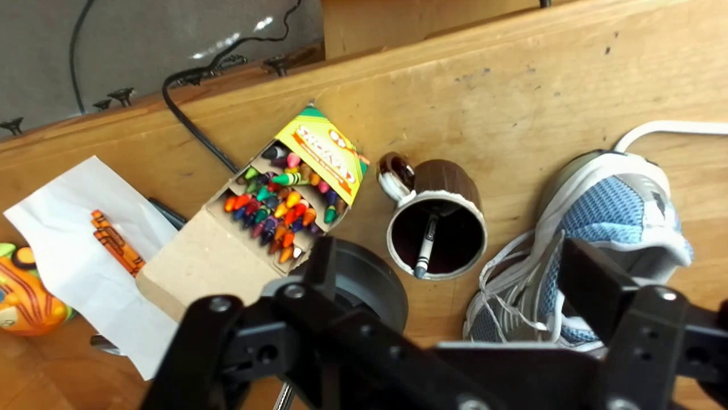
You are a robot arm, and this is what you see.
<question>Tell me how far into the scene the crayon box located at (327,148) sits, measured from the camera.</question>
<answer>Approximately 13.1 inches.</answer>
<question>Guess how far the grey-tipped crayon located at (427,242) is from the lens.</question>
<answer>Approximately 12.6 inches.</answer>
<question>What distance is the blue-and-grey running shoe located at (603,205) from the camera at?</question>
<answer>Approximately 11.5 inches.</answer>
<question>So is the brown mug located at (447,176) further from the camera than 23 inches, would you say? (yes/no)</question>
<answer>No.</answer>
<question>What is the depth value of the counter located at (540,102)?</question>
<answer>Approximately 13.1 inches.</answer>
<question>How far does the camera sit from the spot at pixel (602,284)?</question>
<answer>Approximately 5.2 inches.</answer>
